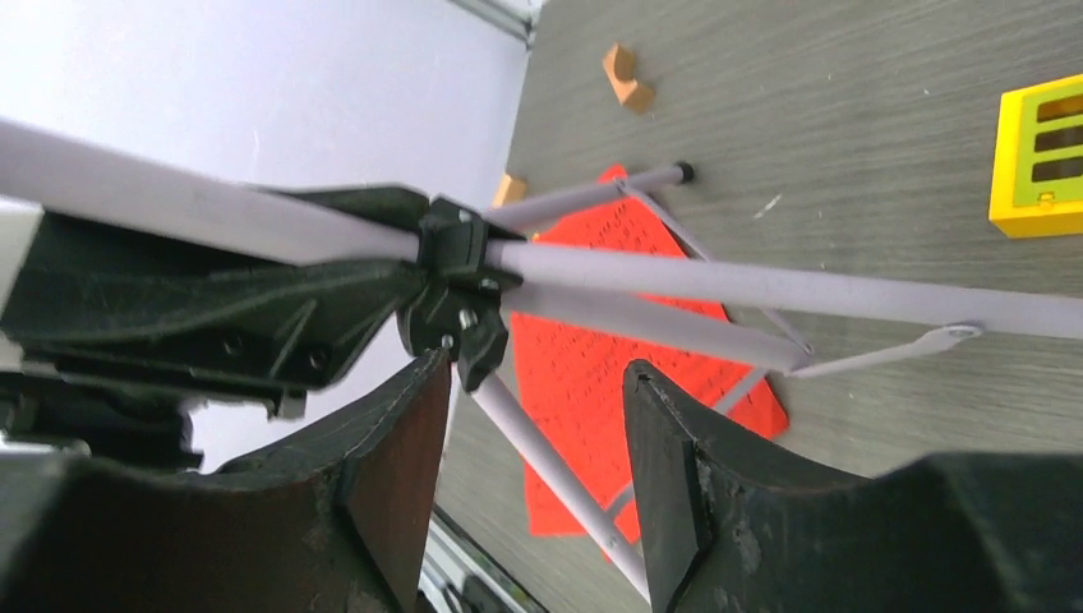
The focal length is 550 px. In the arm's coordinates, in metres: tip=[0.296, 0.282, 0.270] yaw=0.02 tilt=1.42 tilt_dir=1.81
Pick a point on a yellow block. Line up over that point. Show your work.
Yellow block: pixel (1036, 197)
Spot straight below the gripper: (943, 458)
Gap right in the picture ≈ 0.078 m
Gap up in the picture ≈ 0.100 m
Picture right, in the arm's axes = (cos(yaw), sin(yaw)) = (cos(0.02), sin(0.02)) = (1.000, 0.020)
Picture up, in the arm's axes = (-sin(yaw), cos(yaw)) = (-0.020, 1.000)
Move = gap right × picture right + gap up × picture up = 0.078 × (1.000, 0.020) + 0.100 × (-0.020, 1.000) = (0.076, 0.102) m
Goal = tip + move = (0.296, 0.282) + (0.076, 0.102) = (0.372, 0.384) m
Distance to move = √(0.076² + 0.102²) = 0.127 m
Already lined up (within 0.02 m)? 0.127 ≥ 0.02, so no
